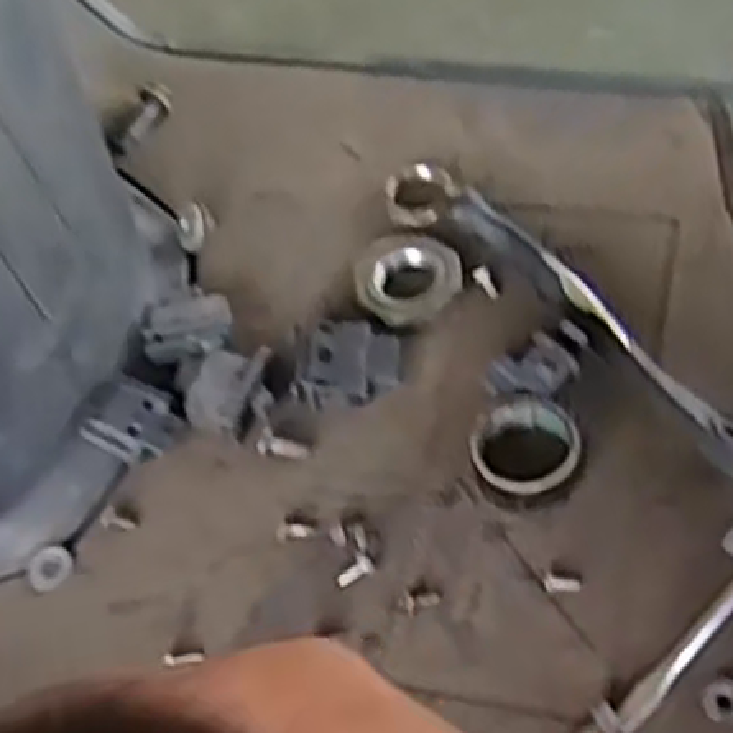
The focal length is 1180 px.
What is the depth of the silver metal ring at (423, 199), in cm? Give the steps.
Opposite edges: (384, 191), (461, 191)
Actual size ~ 3.4 cm
Size in pixels = 461 - 384 = 77 px
Distance from the camera = focal length * actual size / size in pixels = 1180 * 3.4 / 77 = 52.1 cm
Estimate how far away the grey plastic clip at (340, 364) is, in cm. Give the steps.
Opposite edges: (295, 367), (402, 367)
Actual size ~ 4.3 cm
Size in pixels = 402 - 295 = 107 px
Distance from the camera = focal length * actual size / size in pixels = 1180 * 4.3 / 107 = 47.4 cm
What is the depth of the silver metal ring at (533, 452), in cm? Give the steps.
Opposite edges: (469, 445), (583, 445)
Actual size ~ 4.2 cm
Size in pixels = 583 - 469 = 114 px
Distance from the camera = focal length * actual size / size in pixels = 1180 * 4.2 / 114 = 43.5 cm
